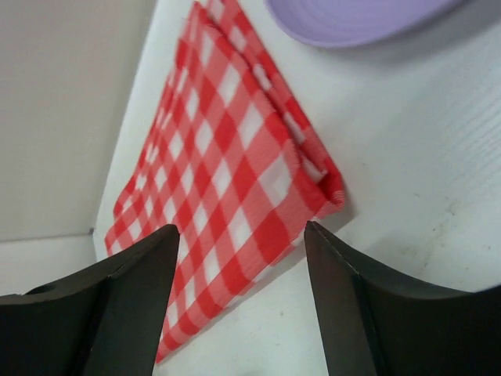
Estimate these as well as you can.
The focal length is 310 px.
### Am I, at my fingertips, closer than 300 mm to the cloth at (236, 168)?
yes

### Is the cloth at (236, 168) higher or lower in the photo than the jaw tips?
higher

